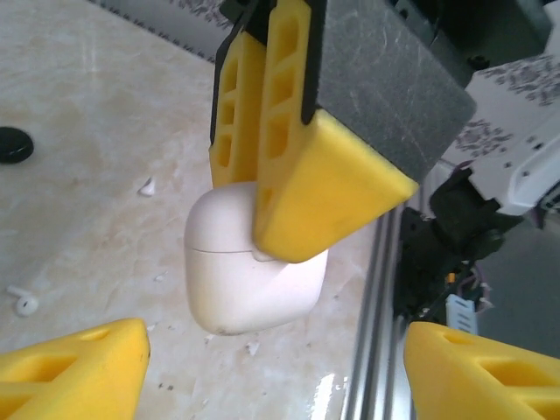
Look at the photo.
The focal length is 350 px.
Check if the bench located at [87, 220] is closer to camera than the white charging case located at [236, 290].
nope

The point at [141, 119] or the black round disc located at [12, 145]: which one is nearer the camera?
black round disc located at [12, 145]

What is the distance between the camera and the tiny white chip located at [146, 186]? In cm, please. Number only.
41.5

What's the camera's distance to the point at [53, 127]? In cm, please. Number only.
42.8

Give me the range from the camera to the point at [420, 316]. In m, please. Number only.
0.415

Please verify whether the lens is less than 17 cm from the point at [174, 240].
nope

